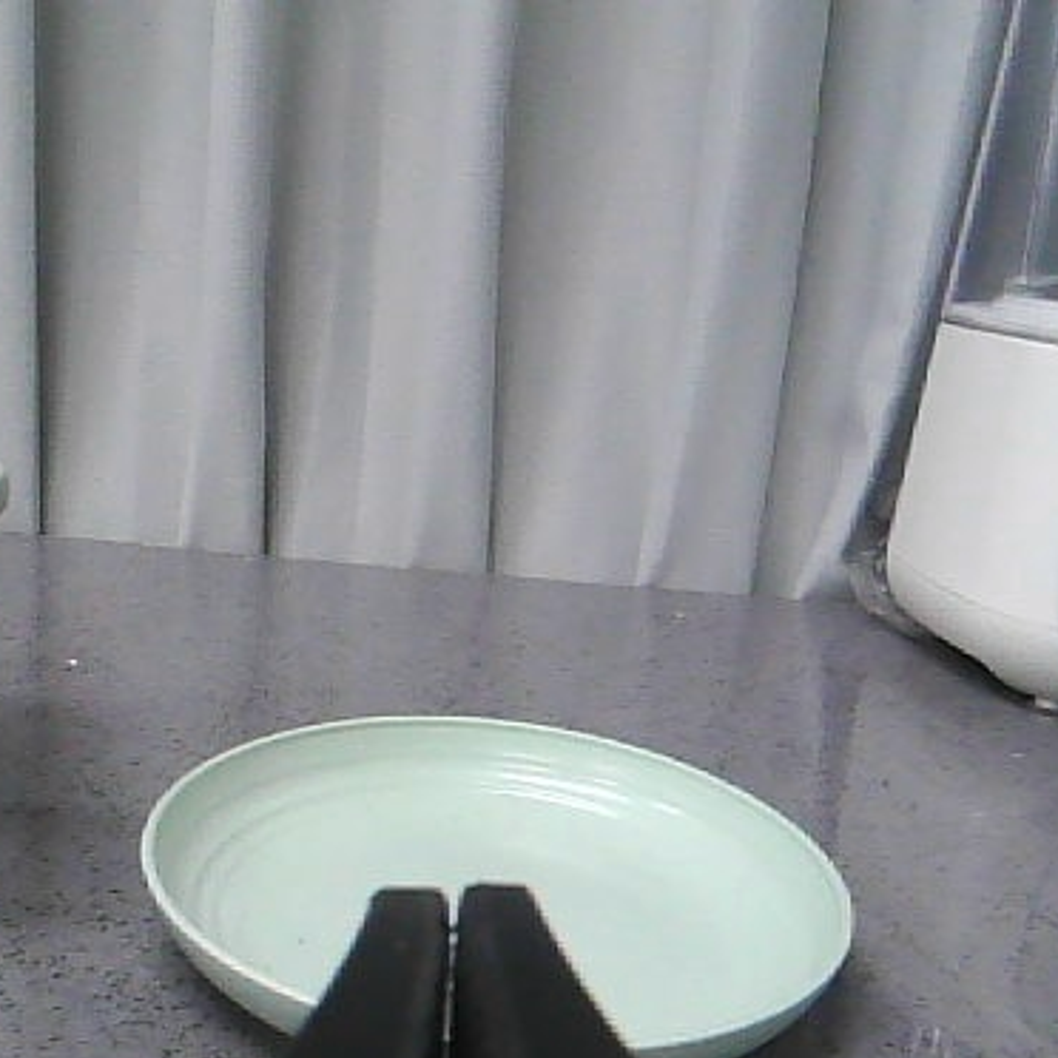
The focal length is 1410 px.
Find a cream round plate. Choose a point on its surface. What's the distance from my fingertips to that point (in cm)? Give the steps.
Where the fingertips would meet: pixel (458, 990), depth ≈ 12.0 cm
Cream round plate: pixel (695, 911), depth ≈ 41.5 cm
Ahead = object depth - fingertip depth = 41.5 - 12.0 = 29.5 cm
Right of the fingertips ≈ 7.0 cm
Down from the fingertips ≈ 5.0 cm
Total distance = √(ahead² + right² + down²) = √(29.5² + 7.0² + 5.0²) = 30.7 cm
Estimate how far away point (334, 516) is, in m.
0.805
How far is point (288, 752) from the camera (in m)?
0.465
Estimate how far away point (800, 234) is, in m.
0.749
